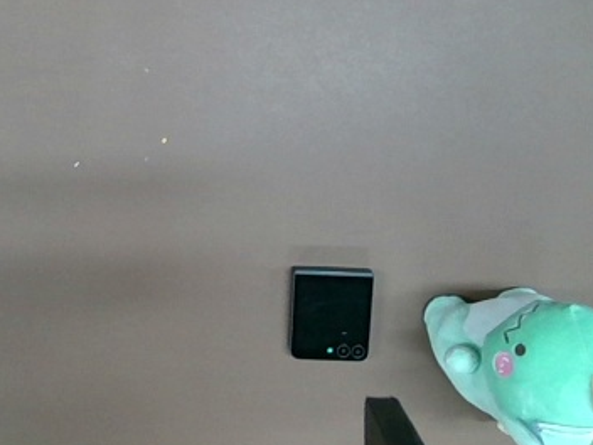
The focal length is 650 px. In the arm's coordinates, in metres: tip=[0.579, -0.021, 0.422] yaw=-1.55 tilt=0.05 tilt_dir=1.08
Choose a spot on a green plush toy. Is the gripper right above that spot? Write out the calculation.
Green plush toy: at (551, 366)
Spot straight below the gripper: (221, 198)
Error right in the image ≈ 0.218 m
Error up in the image ≈ -0.092 m
Image right, in the arm's axes = (cos(yaw), sin(yaw)) = (cos(-1.55), sin(-1.55)) = (0.021, -1.000)
Image up, in the arm's axes = (-sin(yaw), cos(yaw)) = (1.000, 0.021)
Move = error right × image right + error up × image up = 0.218 × (0.021, -1.000) + (-0.092) × (1.000, 0.021) = (-0.087, -0.220) m
New position = tip + move = (0.579, -0.021) + (-0.087, -0.220) = (0.492, -0.241) m
Length of the move = √((-0.087)² + (-0.220)²) = 0.237 m
Lined up (within 0.02 m)? 0.237 ≥ 0.02, so no
